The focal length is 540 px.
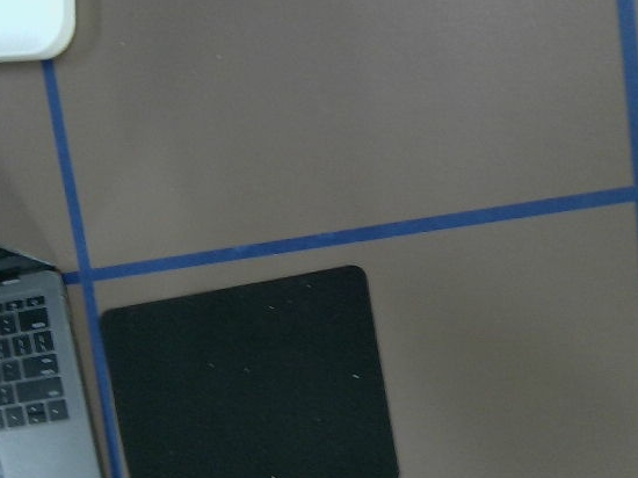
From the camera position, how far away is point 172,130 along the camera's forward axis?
0.390 metres

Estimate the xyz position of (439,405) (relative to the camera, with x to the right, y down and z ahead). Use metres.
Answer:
(0.084, 0.116, 0.372)

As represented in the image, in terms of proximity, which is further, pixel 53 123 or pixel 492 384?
pixel 53 123

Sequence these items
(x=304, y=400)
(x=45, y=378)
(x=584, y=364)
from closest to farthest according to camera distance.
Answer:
(x=584, y=364) < (x=304, y=400) < (x=45, y=378)

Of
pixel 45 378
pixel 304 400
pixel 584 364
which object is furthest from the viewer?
pixel 45 378

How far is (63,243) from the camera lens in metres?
0.412

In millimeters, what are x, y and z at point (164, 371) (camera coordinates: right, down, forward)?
(-118, 101, 405)

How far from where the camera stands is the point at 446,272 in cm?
36.4

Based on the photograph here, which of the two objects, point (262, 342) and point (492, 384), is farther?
point (262, 342)

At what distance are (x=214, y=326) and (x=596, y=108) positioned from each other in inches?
11.76

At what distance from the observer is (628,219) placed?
341 millimetres

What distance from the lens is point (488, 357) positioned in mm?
363

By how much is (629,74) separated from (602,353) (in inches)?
7.02

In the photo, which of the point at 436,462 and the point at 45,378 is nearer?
the point at 436,462

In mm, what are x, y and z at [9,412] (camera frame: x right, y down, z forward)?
(-246, 138, 422)

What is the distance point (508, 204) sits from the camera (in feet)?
1.159

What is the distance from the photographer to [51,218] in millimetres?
413

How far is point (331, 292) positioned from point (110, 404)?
7.81 inches

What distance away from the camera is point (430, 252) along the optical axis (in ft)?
1.196

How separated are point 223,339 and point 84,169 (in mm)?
166

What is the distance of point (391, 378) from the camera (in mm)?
376

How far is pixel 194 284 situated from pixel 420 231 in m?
0.169
